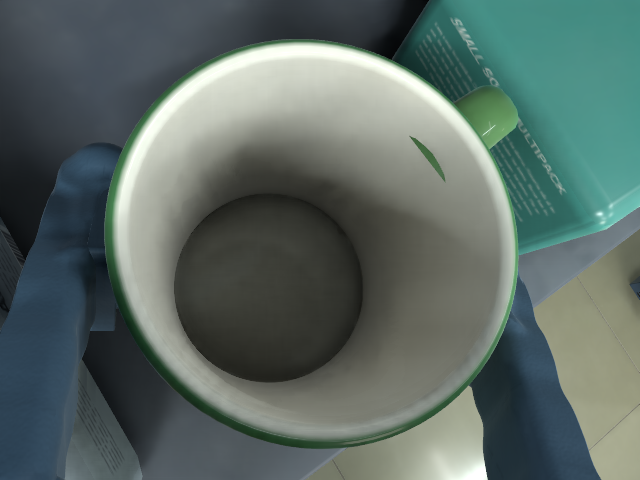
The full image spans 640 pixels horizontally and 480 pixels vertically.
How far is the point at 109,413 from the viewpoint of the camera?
14.9 centimetres

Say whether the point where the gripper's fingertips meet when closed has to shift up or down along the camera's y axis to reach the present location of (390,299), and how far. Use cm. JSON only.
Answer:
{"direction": "down", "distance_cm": 2.1}

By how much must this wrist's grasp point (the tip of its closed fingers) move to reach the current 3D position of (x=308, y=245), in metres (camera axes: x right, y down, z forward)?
(0.002, 0.005, 0.047)

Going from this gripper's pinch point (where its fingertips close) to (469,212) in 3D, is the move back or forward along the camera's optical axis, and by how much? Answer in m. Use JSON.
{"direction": "back", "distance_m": 0.024}

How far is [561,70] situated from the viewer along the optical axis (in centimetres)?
15.9

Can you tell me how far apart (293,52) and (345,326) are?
10.7 centimetres

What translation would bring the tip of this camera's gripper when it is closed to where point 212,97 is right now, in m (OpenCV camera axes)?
(-0.016, -0.027, -0.035)

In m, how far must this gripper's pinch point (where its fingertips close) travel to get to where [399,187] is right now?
0.031

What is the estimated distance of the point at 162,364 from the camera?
0.263 ft

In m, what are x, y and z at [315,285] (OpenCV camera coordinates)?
(-0.002, 0.017, 0.180)

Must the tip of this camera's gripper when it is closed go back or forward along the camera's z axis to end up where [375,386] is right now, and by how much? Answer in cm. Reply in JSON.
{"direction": "back", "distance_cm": 2.3}

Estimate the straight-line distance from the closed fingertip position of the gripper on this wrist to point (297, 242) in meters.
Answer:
0.046

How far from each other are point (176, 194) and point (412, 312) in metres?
0.070

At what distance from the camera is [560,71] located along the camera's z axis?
6.27 inches

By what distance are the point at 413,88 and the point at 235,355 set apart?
0.356 feet

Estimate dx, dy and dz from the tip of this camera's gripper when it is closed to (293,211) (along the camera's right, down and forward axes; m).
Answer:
(-0.004, -0.008, 0.049)

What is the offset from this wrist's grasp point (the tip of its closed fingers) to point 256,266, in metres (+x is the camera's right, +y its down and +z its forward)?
(-0.017, 0.012, 0.041)

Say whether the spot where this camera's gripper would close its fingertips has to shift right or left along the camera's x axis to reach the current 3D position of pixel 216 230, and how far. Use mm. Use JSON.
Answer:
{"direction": "left", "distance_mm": 31}

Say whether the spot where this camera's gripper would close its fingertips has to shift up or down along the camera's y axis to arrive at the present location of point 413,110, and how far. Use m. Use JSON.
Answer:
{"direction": "up", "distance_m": 0.026}

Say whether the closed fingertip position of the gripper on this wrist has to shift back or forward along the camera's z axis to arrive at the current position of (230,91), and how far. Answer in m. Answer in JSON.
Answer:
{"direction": "back", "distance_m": 0.033}
